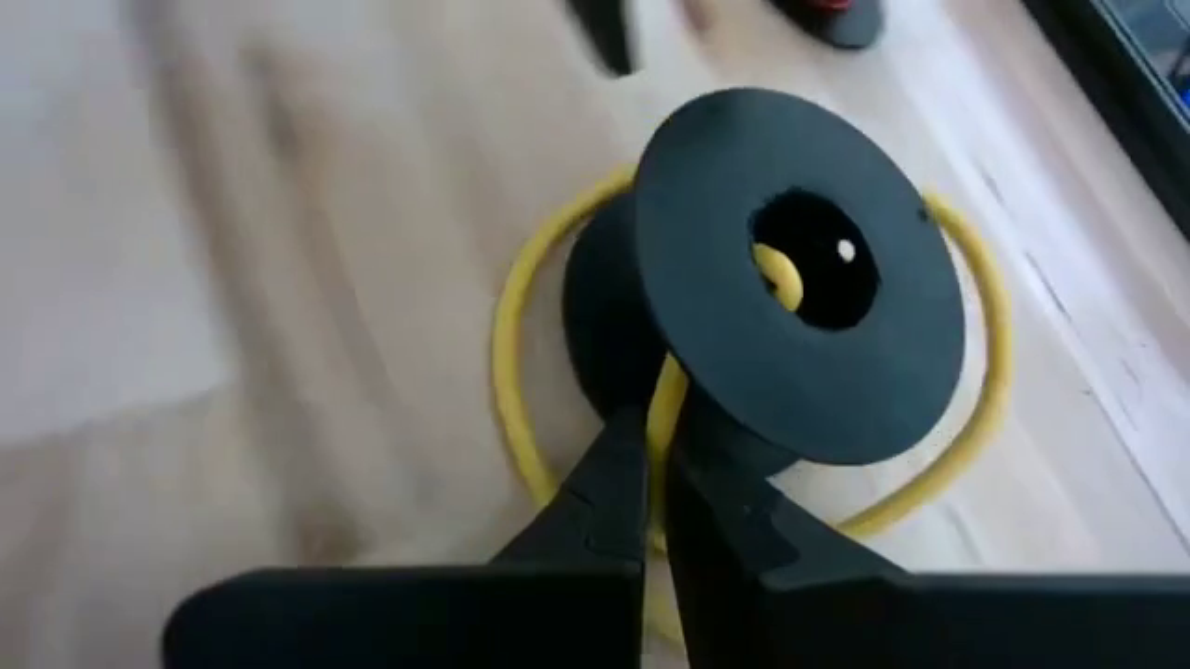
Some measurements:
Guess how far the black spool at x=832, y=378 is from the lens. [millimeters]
~94mm
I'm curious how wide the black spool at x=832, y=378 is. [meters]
~0.074m
